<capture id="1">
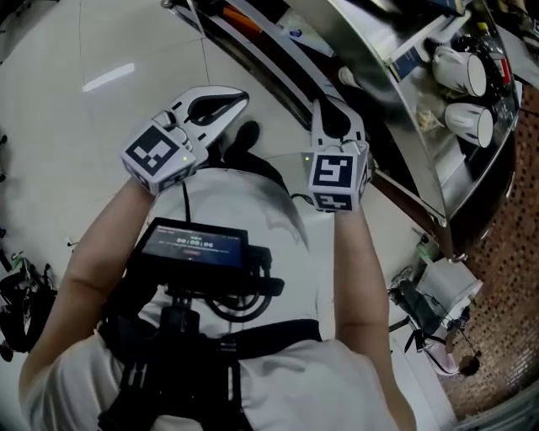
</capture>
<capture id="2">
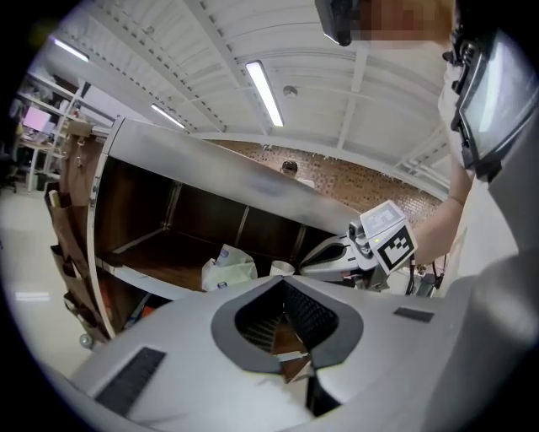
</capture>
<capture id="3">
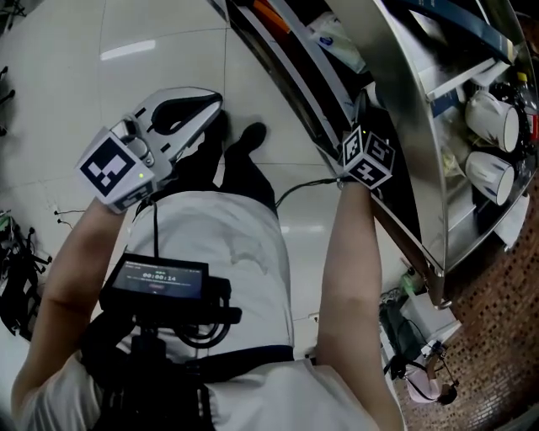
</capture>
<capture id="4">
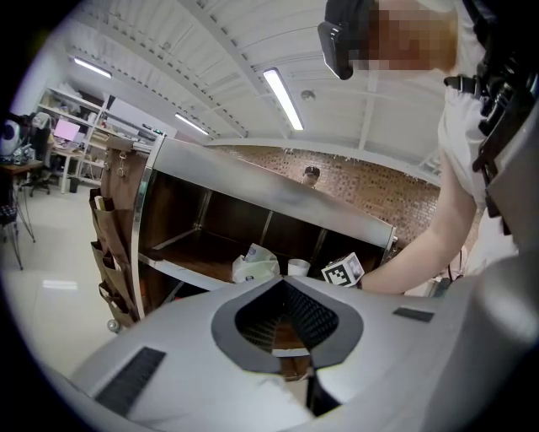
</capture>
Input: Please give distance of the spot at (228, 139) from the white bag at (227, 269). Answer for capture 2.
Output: 129.9 inches
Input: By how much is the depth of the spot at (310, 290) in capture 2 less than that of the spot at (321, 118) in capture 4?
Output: 69.6 inches
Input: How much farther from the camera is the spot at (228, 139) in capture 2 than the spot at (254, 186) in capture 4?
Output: 98.5 inches
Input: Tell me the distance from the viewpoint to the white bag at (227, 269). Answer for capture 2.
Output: 11.3 inches
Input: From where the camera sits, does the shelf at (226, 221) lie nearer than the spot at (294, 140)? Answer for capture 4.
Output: yes
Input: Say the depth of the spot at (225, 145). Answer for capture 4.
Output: 132.3 inches
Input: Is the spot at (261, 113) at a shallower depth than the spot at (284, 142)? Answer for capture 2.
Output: yes
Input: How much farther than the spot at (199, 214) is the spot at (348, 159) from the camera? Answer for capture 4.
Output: 57.6 inches
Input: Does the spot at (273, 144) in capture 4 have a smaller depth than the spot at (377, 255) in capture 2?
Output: no
